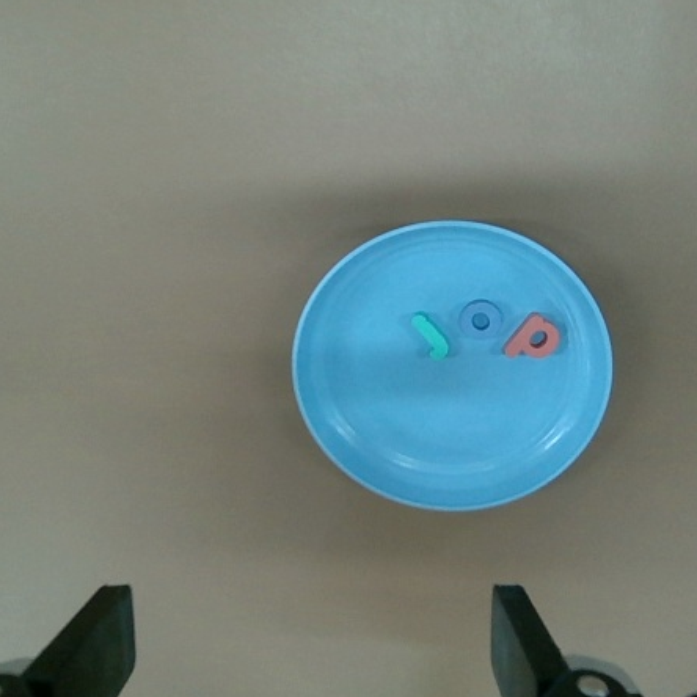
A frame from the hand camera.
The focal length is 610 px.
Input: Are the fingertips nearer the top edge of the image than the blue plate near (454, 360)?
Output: No.
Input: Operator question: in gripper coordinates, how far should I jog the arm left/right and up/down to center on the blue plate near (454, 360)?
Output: It's 0.074 metres right and 0.047 metres up.
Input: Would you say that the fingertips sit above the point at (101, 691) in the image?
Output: Yes.
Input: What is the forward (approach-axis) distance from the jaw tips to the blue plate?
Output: That'd be 0.229 metres.
